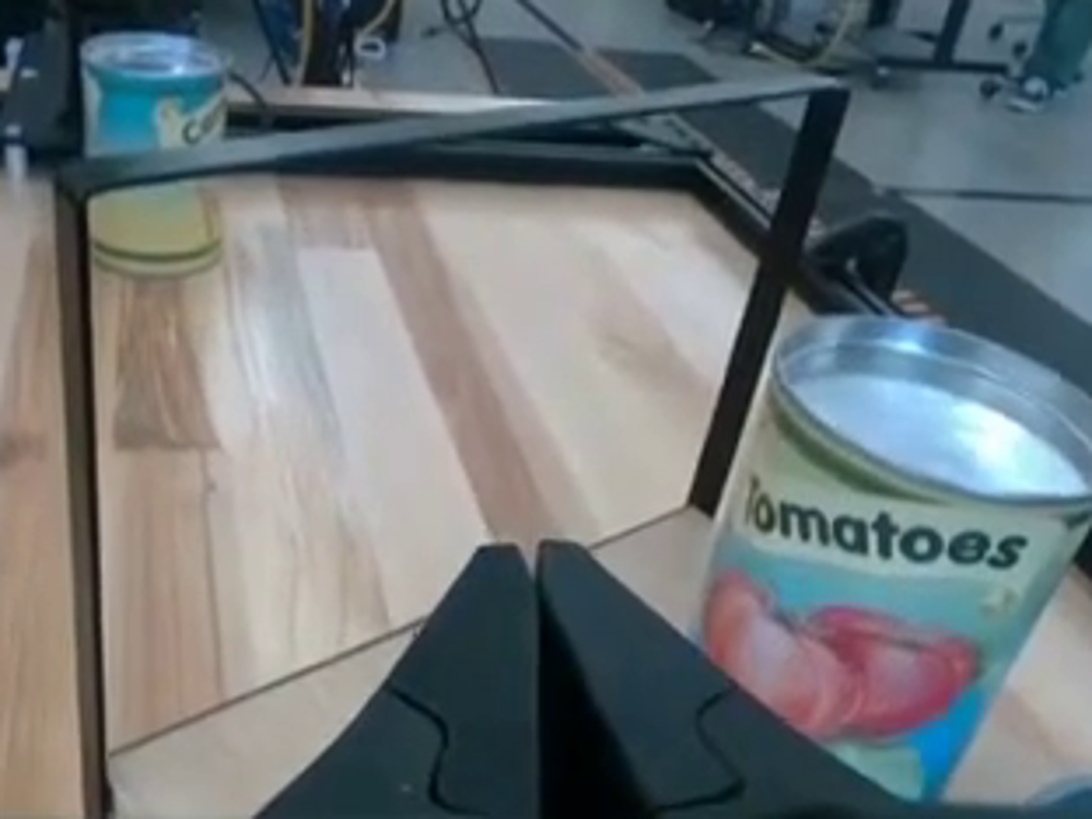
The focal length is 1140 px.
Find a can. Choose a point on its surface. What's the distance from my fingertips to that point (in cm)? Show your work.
Where the fingertips would meet: at (510, 604), depth ≈ 10.9 cm
Can: at (929, 470), depth ≈ 20.7 cm
Forward = object depth - fingertip depth = 20.7 - 10.9 = 9.8 cm
Right of the fingertips ≈ 8.6 cm
Down from the fingertips ≈ -0.7 cm
Distance = √(forward² + right² + down²) = √(9.8² + 8.6² + (-0.7)²) = 13.1 cm
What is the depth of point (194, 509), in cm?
39.5
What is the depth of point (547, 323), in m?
0.55
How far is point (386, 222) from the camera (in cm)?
63.6
